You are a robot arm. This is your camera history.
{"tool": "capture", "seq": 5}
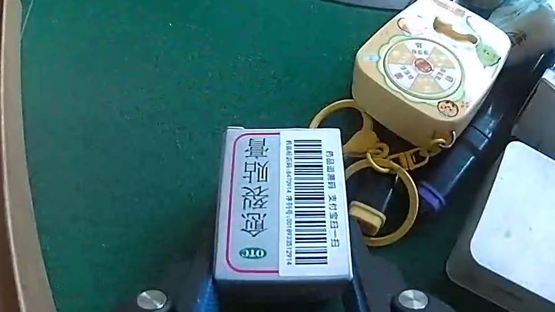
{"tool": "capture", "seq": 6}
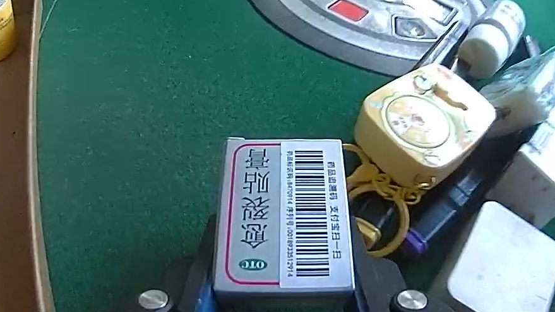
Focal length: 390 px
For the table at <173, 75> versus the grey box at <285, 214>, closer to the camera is the grey box.
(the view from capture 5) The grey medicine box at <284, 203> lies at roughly 9.4 centimetres from the camera.
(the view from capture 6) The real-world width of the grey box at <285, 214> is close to 3.2 centimetres.
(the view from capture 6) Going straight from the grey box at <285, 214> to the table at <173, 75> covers 13.7 centimetres.
